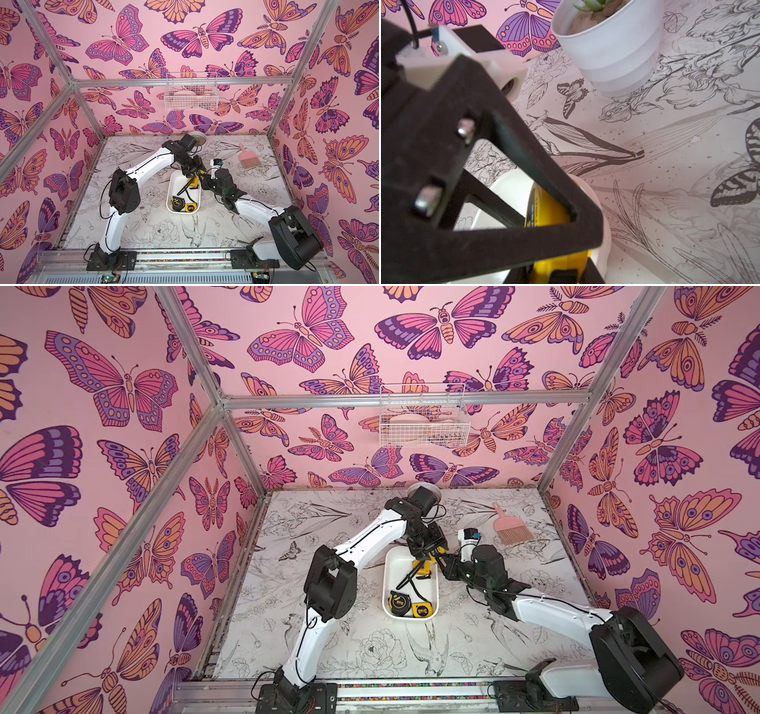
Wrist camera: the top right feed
> What's the horizontal offset of the white plant pot located at (610, 48) from the tool tip in this view? Use centimeters. Return JSON. Positive means right.
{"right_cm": 6.2}
> Would the hand remain short of the white plant pot located at (610, 48) following a 40cm forward move along its axis? Return JSON.
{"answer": false}
